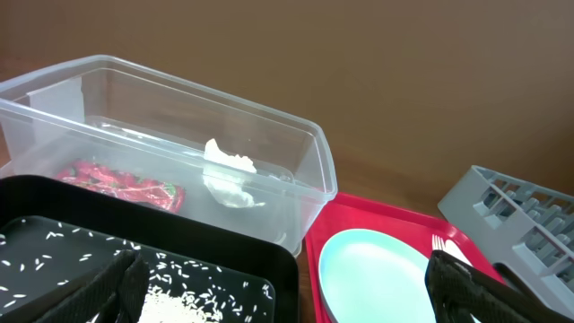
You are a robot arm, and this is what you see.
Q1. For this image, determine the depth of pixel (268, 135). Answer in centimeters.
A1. 43.1 centimeters

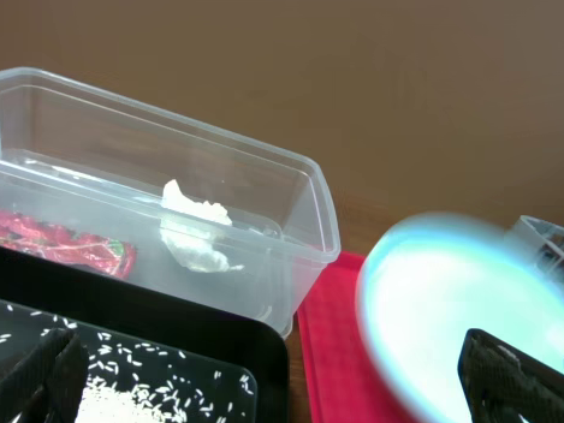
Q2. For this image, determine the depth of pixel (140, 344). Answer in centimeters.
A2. 28.0 centimeters

